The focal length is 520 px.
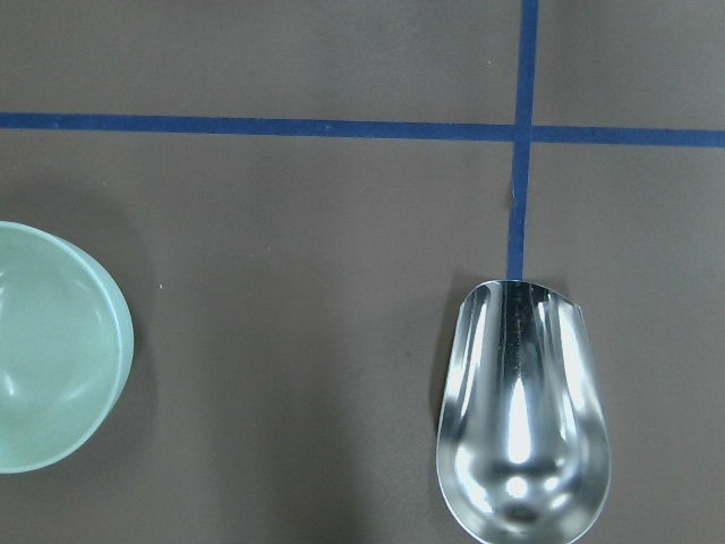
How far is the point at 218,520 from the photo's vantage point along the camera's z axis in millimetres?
339

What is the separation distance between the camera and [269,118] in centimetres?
32.3

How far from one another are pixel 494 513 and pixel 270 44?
31.2 centimetres

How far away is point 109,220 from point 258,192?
0.097 metres

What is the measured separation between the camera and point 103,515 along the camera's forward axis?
0.341 metres

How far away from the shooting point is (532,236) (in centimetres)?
32.2

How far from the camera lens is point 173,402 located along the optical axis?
1.103ft

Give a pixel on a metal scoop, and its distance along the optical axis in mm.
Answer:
[521,421], 302 mm

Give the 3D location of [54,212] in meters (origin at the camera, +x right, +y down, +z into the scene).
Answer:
(-0.197, -0.037, 0.333)

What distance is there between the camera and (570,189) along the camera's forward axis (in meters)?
0.320

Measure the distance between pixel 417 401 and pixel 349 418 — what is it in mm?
44

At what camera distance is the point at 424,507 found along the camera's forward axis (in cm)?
33.4

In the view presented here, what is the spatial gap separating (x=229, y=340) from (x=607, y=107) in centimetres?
27.4

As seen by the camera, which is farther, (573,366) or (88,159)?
(88,159)

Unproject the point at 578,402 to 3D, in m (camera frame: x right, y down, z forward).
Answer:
(0.125, 0.077, 0.305)

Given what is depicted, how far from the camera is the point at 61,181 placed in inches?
13.02
